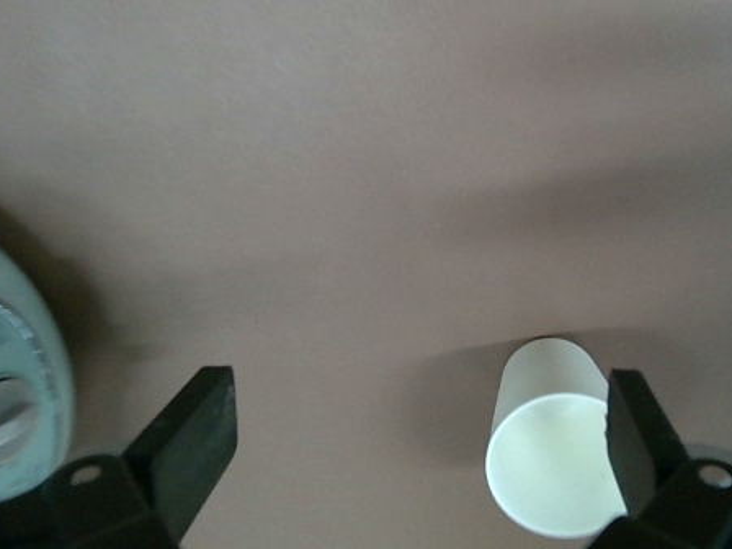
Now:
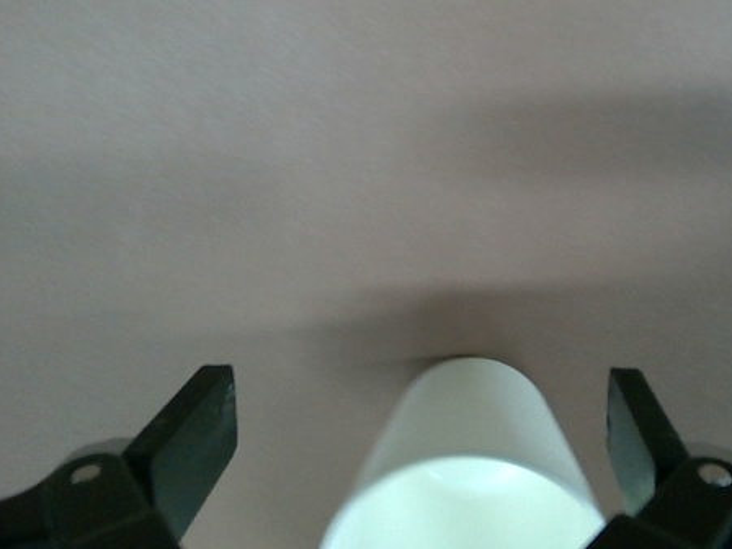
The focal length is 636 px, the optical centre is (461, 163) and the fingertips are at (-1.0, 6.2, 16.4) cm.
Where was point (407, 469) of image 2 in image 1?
[513, 413]
